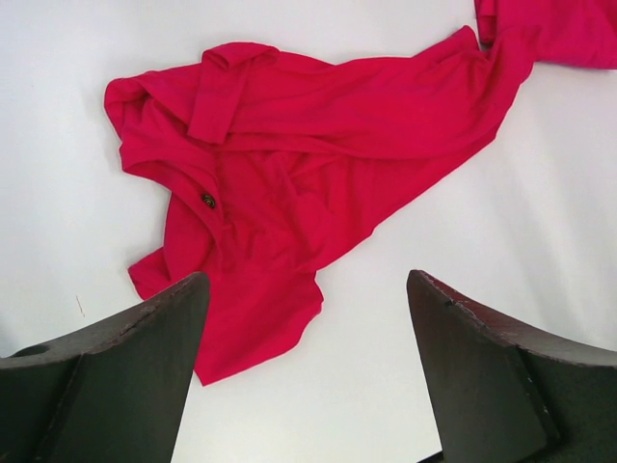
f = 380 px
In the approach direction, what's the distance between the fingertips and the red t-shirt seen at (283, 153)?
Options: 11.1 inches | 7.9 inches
11.1 inches
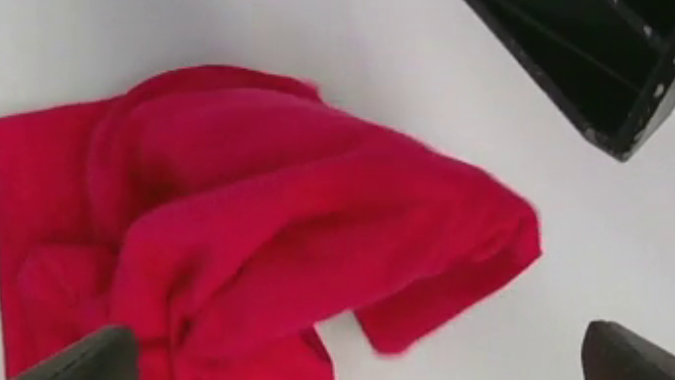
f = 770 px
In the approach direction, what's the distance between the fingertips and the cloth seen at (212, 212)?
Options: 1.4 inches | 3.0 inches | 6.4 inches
6.4 inches
